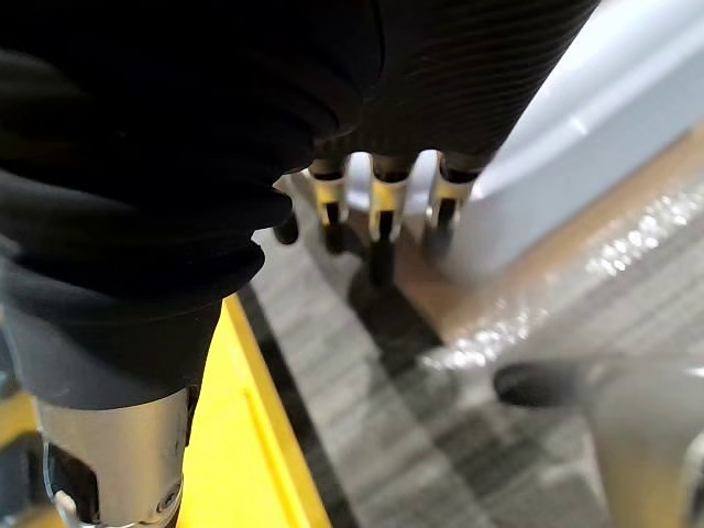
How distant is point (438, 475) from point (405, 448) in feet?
0.195

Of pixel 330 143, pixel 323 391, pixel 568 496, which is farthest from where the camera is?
pixel 323 391

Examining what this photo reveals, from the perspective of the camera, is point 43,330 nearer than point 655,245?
Yes

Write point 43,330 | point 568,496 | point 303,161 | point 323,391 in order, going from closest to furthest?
point 43,330
point 303,161
point 568,496
point 323,391

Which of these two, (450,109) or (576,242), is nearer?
(450,109)

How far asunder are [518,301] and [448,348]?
0.133 m

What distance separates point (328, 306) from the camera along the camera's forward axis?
64.1 centimetres

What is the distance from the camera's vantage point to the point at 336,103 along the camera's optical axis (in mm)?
60

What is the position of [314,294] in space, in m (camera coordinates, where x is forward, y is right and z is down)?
(0.657, -0.060, 0.033)

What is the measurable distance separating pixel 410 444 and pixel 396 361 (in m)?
0.130

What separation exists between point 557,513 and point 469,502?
113mm

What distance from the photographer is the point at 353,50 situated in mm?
53

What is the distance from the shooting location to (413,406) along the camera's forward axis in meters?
0.542

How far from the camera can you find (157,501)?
64mm

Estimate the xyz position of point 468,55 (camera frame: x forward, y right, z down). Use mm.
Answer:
(61, 23, -41)

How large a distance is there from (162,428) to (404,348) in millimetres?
540

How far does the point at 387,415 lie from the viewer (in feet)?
1.808

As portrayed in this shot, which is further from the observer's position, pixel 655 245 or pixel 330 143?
pixel 655 245

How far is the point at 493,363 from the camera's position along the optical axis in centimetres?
52.2

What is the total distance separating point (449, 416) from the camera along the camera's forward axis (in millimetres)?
522

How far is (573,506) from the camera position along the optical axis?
44.3 cm

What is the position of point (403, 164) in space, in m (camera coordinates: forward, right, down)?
(0.119, 0.021, -0.041)
